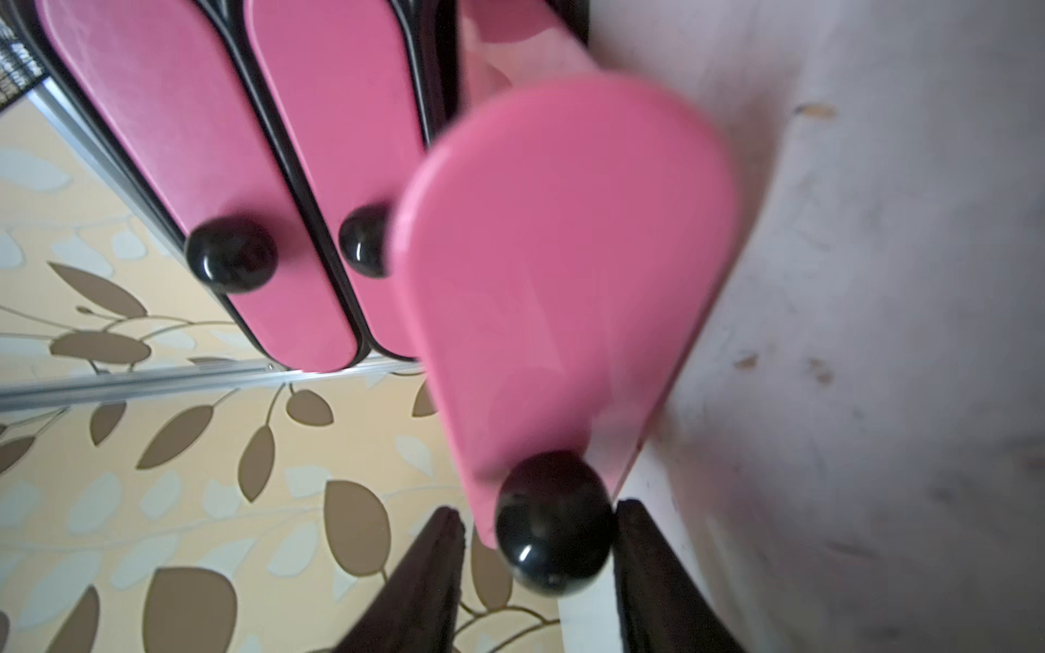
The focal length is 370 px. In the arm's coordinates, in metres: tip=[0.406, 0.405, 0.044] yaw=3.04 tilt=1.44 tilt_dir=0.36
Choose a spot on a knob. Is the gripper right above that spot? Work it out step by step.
Knob: pixel (553, 523)
Where the gripper would land: (690, 502)
Error right in the picture ≈ 0.003 m
Error up in the picture ≈ 0.019 m (measured parallel to the ground, though from here the point appears below the landing spot)
Picture right, in the arm's axes = (cos(yaw), sin(yaw)) = (cos(3.04), sin(3.04)) = (-0.995, 0.101)
Picture up, in the arm's axes = (-sin(yaw), cos(yaw)) = (-0.101, -0.995)
Move = error right · picture right + error up · picture up = 0.003 · (-0.995, 0.101) + 0.019 · (-0.101, -0.995) = (-0.005, -0.019) m
Target = tip + move = (0.406, 0.405) + (-0.005, -0.019) = (0.401, 0.386) m
Distance to move = √((-0.005)² + (-0.019)²) = 0.01965 m
Lined up (within 0.02 m)? 0.01965 < 0.02, so yes
